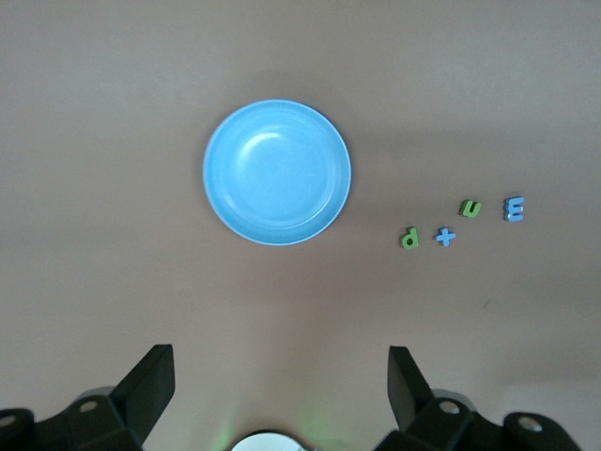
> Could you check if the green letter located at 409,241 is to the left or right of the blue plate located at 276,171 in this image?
Right
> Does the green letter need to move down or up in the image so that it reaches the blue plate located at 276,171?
Up
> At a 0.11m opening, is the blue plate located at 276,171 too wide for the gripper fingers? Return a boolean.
True
